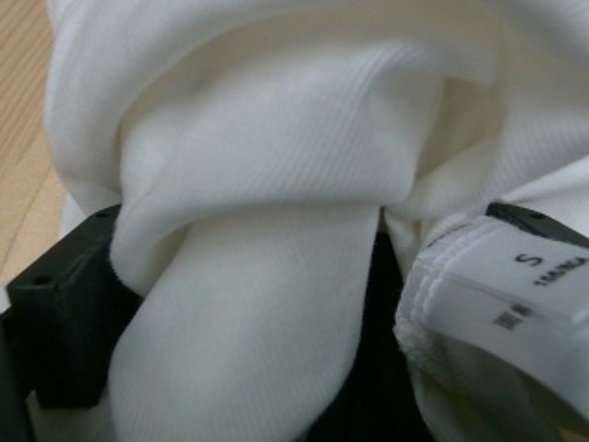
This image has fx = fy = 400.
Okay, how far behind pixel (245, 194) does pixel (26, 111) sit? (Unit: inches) 2.4 inches
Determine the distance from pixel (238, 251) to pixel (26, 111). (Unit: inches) 4.0 inches
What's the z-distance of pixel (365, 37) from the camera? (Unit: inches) 2.3 inches
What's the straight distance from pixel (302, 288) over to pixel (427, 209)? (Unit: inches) 1.1 inches
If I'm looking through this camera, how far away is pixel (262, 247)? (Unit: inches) 2.4 inches
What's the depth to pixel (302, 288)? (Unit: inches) 2.4 inches
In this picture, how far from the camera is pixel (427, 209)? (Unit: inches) 2.8 inches
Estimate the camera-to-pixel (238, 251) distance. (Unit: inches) 2.4 inches
